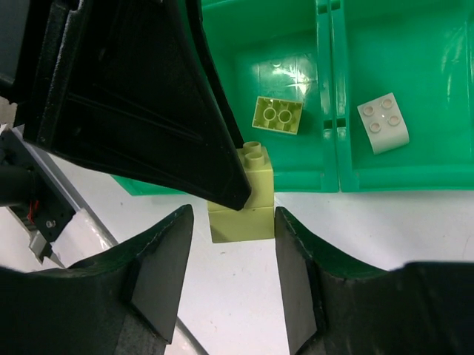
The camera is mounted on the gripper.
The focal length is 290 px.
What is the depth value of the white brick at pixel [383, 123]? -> 25.8cm
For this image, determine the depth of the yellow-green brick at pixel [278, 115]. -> 29.0cm
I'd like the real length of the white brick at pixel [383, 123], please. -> 4.8cm
